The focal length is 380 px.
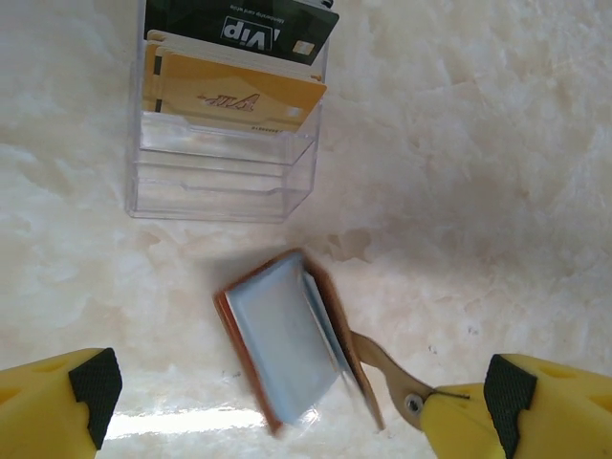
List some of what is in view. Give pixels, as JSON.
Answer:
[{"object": "clear plastic box", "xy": [225, 115]}, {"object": "light blue-grey card", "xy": [282, 349]}]

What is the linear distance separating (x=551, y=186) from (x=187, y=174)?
15.12 inches

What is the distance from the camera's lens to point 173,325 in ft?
0.794

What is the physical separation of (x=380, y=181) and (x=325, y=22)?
0.455 feet

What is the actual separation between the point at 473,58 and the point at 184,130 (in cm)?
28.5

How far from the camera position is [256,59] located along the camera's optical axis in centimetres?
19.2

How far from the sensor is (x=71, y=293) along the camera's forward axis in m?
0.217

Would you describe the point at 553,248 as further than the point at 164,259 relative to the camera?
Yes

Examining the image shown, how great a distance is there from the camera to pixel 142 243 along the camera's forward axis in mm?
234

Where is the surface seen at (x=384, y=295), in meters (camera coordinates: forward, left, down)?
(0.313, -0.071, 0.052)

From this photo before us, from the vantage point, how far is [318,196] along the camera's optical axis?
28.6 cm

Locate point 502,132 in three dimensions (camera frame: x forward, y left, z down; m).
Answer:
(0.373, -0.203, -0.100)

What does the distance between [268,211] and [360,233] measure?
0.081m

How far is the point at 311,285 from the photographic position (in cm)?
26.2

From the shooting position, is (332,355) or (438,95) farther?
(438,95)

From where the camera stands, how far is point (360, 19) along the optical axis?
30.0 cm

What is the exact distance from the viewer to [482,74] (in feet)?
1.180

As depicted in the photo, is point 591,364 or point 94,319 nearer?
point 94,319
